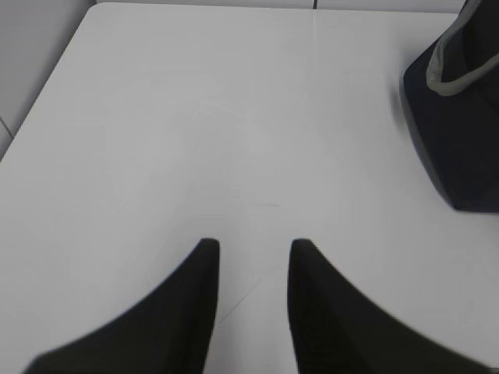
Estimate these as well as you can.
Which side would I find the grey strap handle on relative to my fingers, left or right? right
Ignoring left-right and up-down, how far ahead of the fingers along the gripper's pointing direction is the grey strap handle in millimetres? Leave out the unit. 343
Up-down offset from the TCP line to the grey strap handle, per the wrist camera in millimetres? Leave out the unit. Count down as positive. -5
